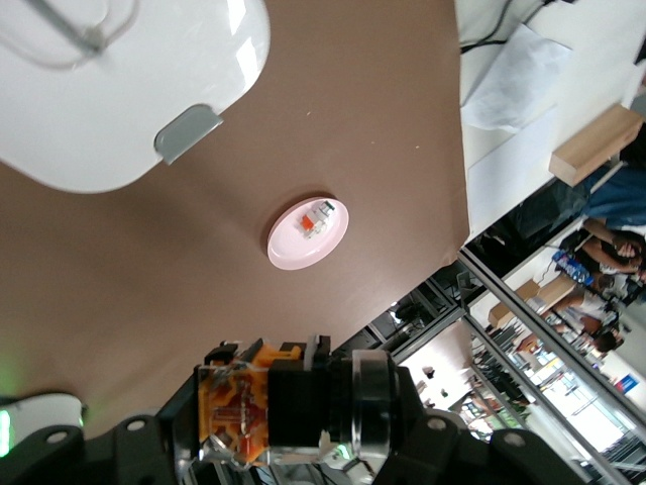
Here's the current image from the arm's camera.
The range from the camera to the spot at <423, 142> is 31.1 inches.
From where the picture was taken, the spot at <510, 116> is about 35.0 inches away.
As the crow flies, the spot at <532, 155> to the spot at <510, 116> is 10.7 inches.
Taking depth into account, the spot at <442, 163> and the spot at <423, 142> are 4.2 inches apart.
